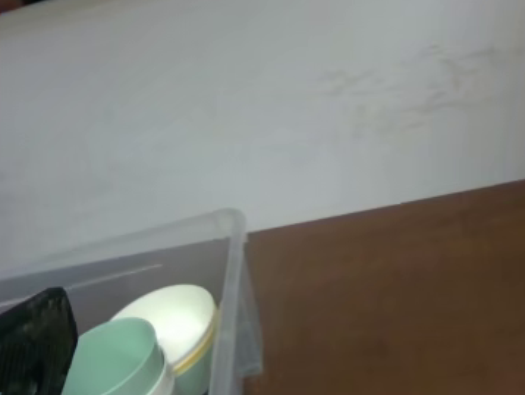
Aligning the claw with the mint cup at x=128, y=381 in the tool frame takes 11.1cm to the left and 19.4cm down.
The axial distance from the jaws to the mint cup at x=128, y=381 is 13.6cm.
